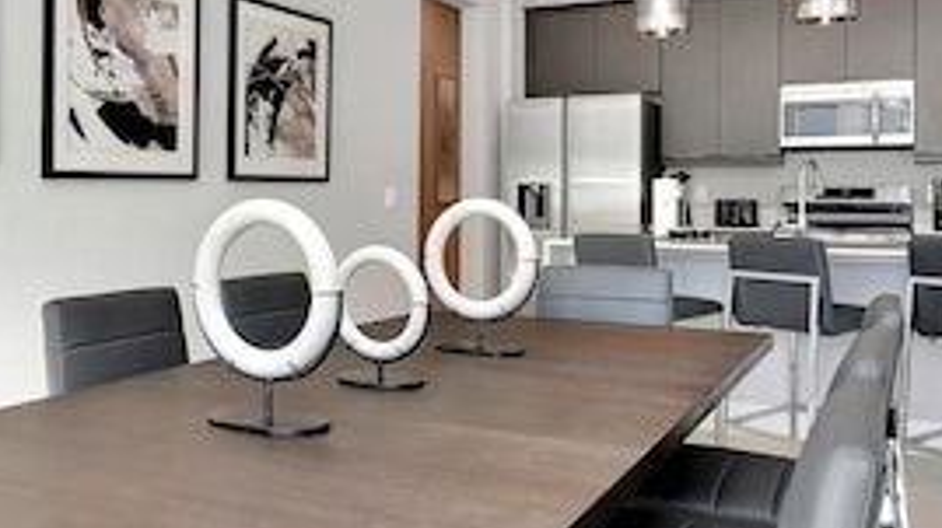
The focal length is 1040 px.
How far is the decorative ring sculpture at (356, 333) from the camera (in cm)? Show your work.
Opposite edges: (386, 245), (383, 392)
Real size ≈ 27.7 cm
Apparent size = √((386 - 383)² + (392 - 245)²) = 147 px
Distance from the camera = focal length · real size / apparent size = 1040 · 27.7 / 147 = 196.0 cm
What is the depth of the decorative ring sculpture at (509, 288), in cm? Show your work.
Opposite edges: (481, 197), (481, 358)
Real size ≈ 36.2 cm
Apparent size = 358 - 197 = 161 px
Distance from the camera = focal length · real size / apparent size = 1040 · 36.2 / 161 = 233.8 cm
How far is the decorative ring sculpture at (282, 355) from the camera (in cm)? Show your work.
Opposite edges: (268, 198), (268, 439)
Real size ≈ 36.0 cm
Apparent size = 439 - 198 = 241 px
Distance from the camera = focal length · real size / apparent size = 1040 · 36.0 / 241 = 155.4 cm
